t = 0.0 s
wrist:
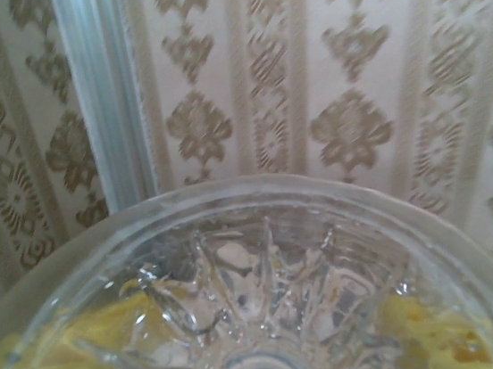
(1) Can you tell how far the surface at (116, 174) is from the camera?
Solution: 13.6 in
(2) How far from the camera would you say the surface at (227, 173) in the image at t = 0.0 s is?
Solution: 13.7 in
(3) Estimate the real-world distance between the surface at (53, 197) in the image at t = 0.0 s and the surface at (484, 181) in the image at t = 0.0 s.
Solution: 14.1 in
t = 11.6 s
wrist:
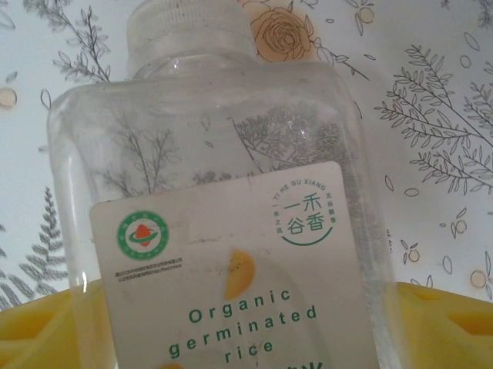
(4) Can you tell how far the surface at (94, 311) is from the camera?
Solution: 2.8 in
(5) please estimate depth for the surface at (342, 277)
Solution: 3.0 in
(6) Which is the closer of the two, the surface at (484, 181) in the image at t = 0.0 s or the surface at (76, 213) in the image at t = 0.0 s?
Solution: the surface at (484, 181) in the image at t = 0.0 s
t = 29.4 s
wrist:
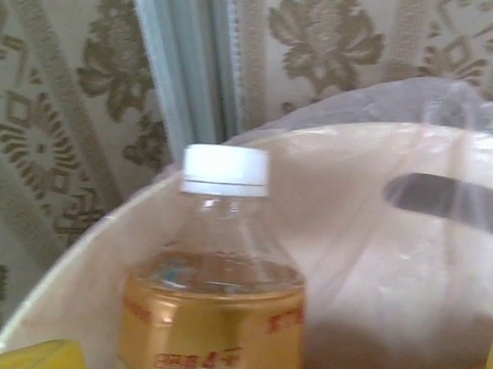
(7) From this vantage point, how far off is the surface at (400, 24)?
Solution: 8.4 in
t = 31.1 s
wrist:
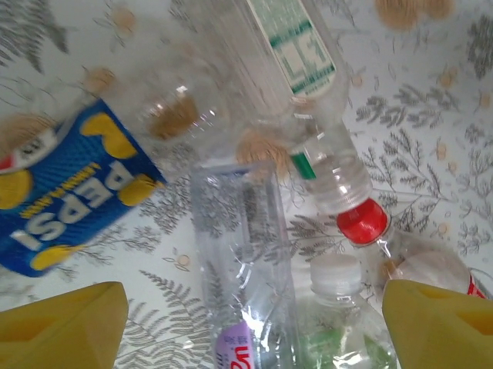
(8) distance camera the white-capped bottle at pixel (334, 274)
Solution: 7.3 in
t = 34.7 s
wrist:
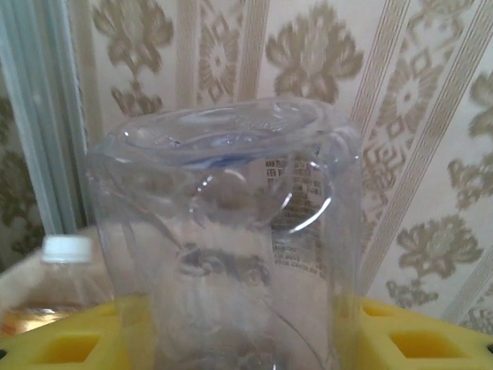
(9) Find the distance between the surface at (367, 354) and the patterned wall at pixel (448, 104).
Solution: 8.9 in
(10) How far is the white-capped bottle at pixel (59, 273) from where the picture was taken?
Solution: 9.1 in
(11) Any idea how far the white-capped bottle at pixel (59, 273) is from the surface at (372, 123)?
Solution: 9.8 in
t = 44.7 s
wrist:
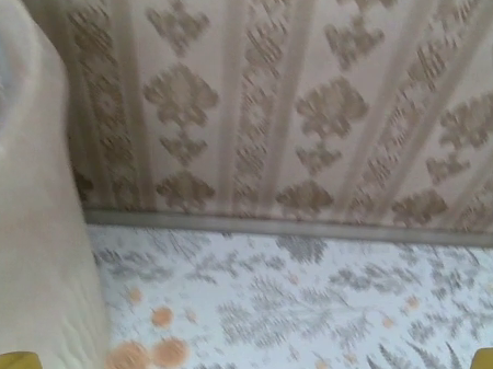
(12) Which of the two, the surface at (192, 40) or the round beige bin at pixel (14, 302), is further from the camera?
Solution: the surface at (192, 40)
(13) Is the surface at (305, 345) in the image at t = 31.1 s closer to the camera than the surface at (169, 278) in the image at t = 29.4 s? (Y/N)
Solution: N
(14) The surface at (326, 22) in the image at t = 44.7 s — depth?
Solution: 13.5 in
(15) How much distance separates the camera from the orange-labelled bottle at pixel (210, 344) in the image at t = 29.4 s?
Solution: 5.0 in
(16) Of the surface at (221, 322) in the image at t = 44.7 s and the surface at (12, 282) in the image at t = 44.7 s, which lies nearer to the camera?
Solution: the surface at (12, 282) in the image at t = 44.7 s
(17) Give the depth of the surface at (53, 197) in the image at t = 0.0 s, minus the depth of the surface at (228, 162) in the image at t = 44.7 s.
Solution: -6.7 in
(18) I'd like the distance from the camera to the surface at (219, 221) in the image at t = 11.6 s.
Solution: 2.9 in
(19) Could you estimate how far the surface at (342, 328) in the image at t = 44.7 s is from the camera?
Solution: 17.0 in
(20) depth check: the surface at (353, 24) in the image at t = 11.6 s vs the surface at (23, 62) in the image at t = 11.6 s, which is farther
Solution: the surface at (353, 24) in the image at t = 11.6 s
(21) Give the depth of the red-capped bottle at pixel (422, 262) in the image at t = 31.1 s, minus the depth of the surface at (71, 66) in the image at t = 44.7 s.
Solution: -6.4 in
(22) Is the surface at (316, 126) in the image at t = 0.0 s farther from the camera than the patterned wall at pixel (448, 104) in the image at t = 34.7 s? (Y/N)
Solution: Y
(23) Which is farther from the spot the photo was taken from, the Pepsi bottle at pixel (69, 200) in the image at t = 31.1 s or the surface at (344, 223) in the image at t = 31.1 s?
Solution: the surface at (344, 223) in the image at t = 31.1 s
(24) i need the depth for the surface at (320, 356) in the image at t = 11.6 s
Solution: 3.0 in
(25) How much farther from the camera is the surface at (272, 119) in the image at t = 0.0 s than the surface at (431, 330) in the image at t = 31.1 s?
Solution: 9.5 in
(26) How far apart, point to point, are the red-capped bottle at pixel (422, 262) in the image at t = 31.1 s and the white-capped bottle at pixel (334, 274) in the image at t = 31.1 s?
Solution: 3.2 in
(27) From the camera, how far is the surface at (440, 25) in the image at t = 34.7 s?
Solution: 8.6 in
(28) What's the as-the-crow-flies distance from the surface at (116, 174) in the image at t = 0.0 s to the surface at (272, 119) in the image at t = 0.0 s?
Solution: 6.4 in
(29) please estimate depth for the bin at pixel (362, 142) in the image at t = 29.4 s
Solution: 7.2 in
